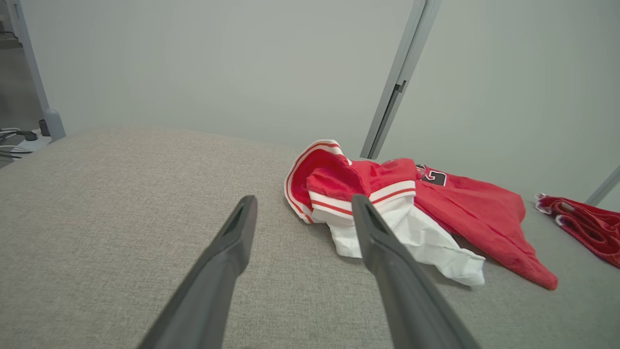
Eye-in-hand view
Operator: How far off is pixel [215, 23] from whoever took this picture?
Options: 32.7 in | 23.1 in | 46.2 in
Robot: 23.1 in
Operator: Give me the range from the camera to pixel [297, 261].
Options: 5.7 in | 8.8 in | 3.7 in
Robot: 8.8 in
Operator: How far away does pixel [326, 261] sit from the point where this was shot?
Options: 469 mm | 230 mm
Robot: 230 mm
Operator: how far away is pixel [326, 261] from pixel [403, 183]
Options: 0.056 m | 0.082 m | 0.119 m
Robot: 0.119 m
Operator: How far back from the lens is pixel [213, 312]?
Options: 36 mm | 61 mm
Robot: 61 mm
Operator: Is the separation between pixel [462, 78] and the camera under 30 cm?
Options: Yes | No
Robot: No
